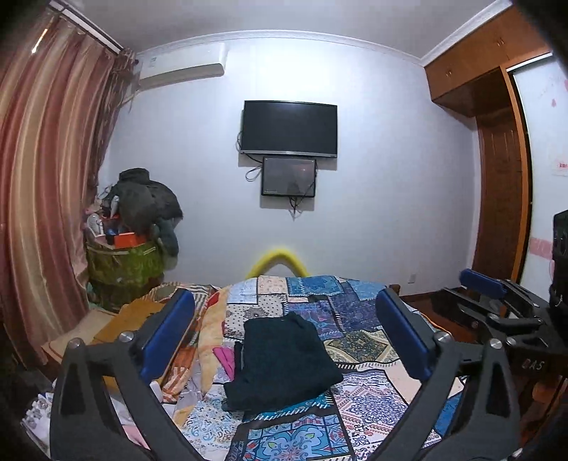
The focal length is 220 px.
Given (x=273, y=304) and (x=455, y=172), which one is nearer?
(x=273, y=304)

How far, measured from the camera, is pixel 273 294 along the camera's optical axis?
0.90 metres

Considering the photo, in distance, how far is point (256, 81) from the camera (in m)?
1.48

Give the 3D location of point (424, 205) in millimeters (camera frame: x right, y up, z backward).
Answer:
(1297, 219, -1718)

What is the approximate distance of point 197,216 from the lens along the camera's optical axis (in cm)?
165.1

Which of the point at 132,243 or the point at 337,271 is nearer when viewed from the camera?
the point at 132,243

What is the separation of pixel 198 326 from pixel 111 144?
1.92 m

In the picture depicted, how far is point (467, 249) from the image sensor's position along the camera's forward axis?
1.83 metres

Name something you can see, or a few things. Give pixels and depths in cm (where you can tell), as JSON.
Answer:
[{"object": "wooden wardrobe", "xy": [497, 183]}, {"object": "patchwork bedspread", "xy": [358, 343], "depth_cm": 57.6}, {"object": "TV", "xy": [289, 127], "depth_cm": 149.4}, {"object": "dark teal pants", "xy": [280, 358], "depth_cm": 46.0}, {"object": "curtain", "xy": [42, 199]}]

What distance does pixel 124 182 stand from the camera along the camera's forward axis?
4.441 ft

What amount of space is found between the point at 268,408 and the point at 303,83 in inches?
77.38

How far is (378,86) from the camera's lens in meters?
1.52

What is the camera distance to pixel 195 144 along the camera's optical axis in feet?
5.10

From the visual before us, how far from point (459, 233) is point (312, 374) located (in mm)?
2304

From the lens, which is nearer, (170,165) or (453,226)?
(170,165)

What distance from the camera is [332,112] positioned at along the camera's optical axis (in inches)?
58.51

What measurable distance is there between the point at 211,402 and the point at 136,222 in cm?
128.9

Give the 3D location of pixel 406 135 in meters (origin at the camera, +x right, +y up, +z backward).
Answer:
(1.094, 0.831, -1.606)
